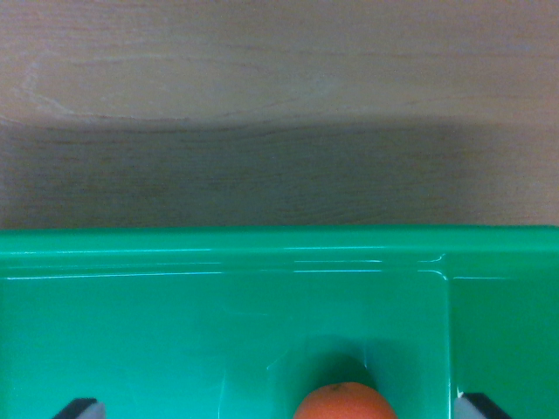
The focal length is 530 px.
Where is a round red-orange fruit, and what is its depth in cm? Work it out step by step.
Pixel: (346, 401)
Opposite edges: (303, 400), (385, 400)
Size in the image = 385 − 303 = 82 px
Physical size ≈ 5.1 cm
Depth = focal length × physical size ÷ size in the image = 530 × 5.1 ÷ 82 = 33.0 cm
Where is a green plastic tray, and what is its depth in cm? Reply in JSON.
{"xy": [222, 323], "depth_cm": 37.1}
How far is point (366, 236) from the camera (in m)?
0.25
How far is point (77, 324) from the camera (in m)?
0.37
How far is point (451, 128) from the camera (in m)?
0.38
